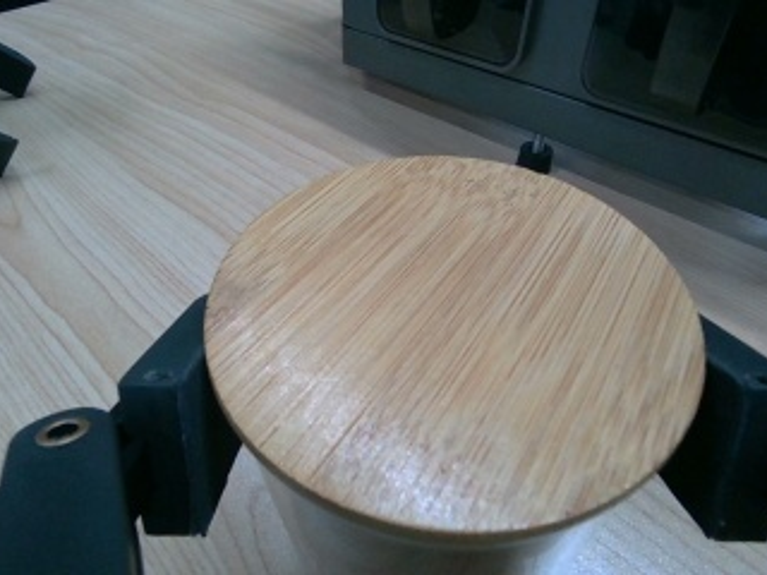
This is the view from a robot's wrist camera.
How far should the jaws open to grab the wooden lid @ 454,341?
5.5 cm

